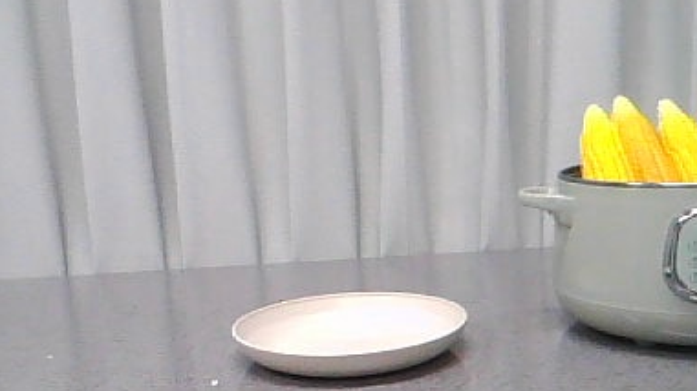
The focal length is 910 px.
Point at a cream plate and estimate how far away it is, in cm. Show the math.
Pixel: (350, 329)
Opposite edges: (233, 335), (461, 335)
Size in pixels = 461 - 233 = 228 px
Actual size ≈ 18.8 cm
Depth = focal length * actual size / size in pixels = 910 * 18.8 / 228 = 75.0 cm
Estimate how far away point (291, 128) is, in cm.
112.2
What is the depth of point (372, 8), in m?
1.111
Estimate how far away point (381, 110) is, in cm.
113.3
